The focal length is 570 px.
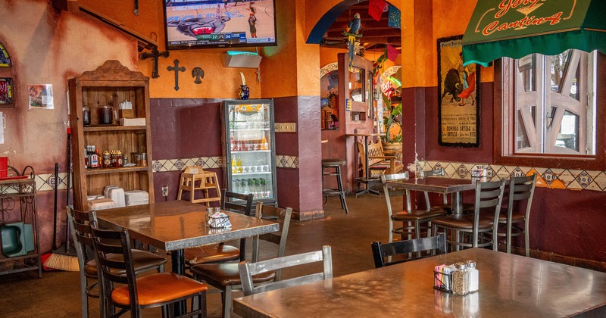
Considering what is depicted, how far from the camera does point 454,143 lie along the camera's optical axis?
6.37m

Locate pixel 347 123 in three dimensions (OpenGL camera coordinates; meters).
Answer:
(0.84, 0.67, -10.84)

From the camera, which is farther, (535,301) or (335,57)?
(335,57)

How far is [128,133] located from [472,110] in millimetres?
4114

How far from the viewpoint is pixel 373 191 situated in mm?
11344

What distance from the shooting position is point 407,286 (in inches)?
95.3

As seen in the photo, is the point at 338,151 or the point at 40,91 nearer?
the point at 40,91

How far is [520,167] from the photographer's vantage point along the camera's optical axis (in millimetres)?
5750

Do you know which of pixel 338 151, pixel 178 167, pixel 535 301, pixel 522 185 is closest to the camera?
pixel 535 301

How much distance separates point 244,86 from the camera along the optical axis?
8.62 metres

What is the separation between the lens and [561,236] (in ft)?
17.9

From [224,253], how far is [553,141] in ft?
11.4

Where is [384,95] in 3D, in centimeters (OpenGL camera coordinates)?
(203, 160, -1429)

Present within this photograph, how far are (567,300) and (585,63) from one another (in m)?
3.86

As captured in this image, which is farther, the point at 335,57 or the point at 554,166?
the point at 335,57

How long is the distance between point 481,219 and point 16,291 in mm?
4474

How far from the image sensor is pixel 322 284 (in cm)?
247

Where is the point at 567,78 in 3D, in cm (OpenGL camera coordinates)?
(256, 78, -554)

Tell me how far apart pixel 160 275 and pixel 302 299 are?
5.91ft

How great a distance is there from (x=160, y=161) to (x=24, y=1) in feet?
9.29

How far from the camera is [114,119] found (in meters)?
6.85

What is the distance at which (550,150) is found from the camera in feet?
18.9

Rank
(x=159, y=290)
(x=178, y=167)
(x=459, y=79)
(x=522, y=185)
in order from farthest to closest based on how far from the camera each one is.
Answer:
(x=178, y=167) > (x=459, y=79) > (x=522, y=185) > (x=159, y=290)
